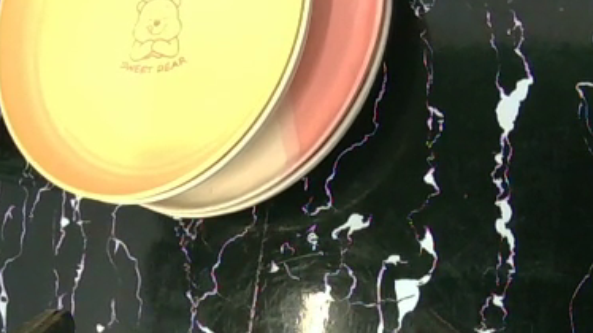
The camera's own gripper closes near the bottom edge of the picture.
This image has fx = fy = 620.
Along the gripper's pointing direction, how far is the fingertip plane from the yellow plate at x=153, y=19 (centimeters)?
The yellow plate at x=153, y=19: 24 centimeters.

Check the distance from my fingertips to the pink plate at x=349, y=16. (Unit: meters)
Something like 0.20 meters.

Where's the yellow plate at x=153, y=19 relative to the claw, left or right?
The answer is left.

